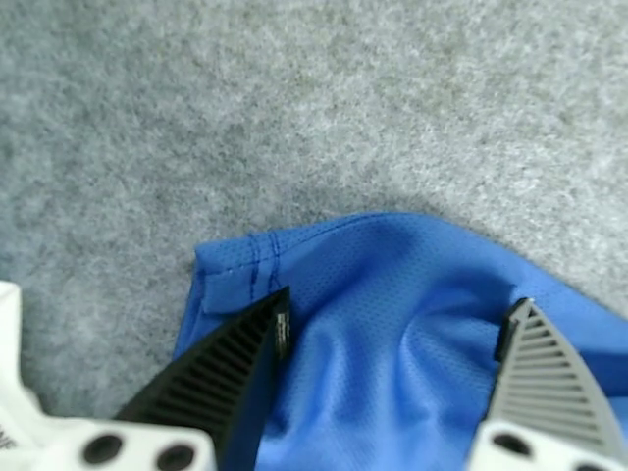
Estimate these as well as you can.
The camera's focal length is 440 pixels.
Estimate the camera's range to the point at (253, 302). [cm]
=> 11.7 cm or so.
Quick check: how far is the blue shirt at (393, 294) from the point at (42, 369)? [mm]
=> Close to 98 mm.
